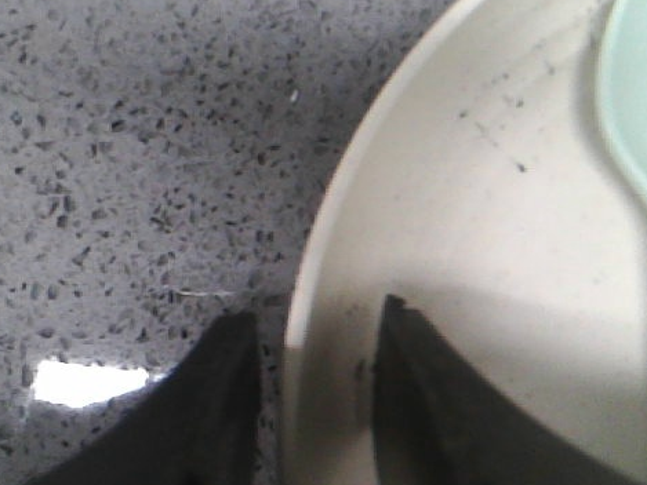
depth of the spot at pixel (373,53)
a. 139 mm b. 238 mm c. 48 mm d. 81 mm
a.
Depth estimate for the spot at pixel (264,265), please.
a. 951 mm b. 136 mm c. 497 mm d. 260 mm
b.
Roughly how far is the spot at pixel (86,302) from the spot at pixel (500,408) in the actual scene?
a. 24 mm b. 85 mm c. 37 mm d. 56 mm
b.
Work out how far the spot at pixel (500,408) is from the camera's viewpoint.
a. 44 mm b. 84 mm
b.
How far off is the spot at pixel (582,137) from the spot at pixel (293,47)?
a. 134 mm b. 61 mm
b.
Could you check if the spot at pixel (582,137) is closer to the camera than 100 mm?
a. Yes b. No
b.
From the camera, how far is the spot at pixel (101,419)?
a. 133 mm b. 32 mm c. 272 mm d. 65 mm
a.
